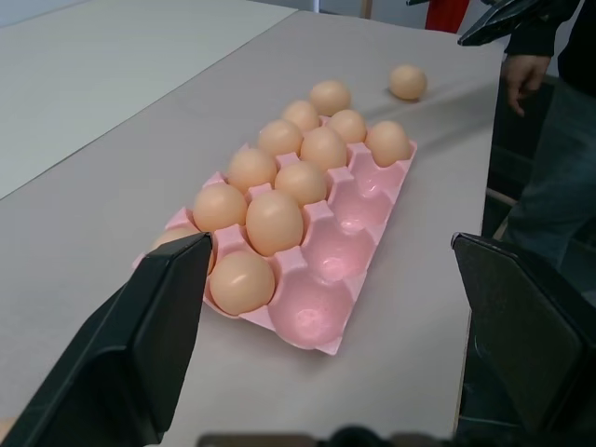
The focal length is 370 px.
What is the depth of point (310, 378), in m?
0.204
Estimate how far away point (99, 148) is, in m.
0.353
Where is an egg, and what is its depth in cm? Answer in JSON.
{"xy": [243, 279], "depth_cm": 20.2}
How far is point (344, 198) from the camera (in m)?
0.278
